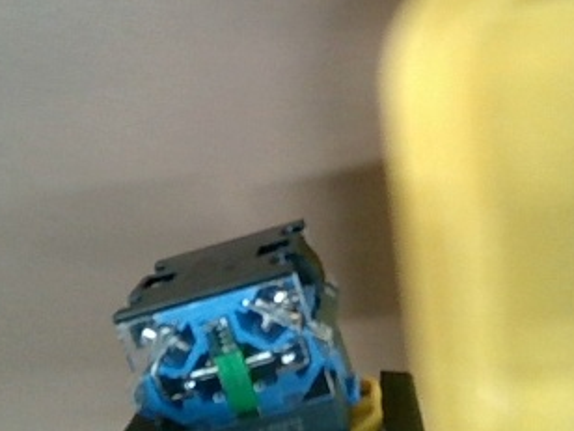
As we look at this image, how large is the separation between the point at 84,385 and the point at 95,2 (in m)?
0.12

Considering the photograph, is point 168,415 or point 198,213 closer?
point 168,415

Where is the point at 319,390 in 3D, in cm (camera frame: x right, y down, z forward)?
(0.6, 3.2, 13.6)

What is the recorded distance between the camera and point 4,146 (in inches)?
8.15

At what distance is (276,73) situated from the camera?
0.19m

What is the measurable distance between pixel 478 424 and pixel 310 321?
104 millimetres

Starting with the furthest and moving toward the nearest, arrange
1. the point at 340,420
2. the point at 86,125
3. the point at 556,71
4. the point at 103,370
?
1. the point at 103,370
2. the point at 86,125
3. the point at 556,71
4. the point at 340,420

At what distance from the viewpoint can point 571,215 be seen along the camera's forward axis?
7.86 inches

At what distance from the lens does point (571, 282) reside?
0.687ft

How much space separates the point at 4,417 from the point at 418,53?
0.611 feet

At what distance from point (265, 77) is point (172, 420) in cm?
9.1

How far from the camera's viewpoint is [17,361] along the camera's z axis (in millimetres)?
240

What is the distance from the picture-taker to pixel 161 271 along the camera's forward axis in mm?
157

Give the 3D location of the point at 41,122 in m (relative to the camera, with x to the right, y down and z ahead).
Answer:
(-0.067, -0.026, 0.202)

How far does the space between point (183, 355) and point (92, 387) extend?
117mm

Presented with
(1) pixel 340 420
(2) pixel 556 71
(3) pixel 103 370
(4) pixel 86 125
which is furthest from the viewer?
(3) pixel 103 370

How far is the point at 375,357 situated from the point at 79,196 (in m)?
0.10

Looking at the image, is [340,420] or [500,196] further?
[500,196]

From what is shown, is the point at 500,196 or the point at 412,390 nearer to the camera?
the point at 412,390

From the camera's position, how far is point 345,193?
20.3 cm

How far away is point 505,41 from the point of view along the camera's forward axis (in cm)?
17.8

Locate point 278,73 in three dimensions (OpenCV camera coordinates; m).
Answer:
(-0.002, -0.038, 0.189)

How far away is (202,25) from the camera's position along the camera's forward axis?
0.609 ft
